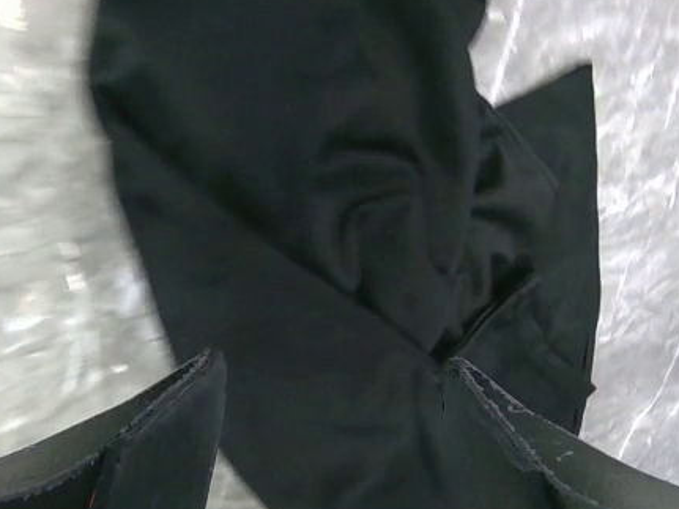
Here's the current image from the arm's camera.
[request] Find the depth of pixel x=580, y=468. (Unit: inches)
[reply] approximately 3.1in
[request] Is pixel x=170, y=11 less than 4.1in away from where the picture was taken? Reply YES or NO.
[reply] NO
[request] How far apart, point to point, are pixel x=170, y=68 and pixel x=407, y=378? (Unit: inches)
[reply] approximately 7.2in
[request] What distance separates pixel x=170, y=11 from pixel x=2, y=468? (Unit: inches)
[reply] approximately 7.5in
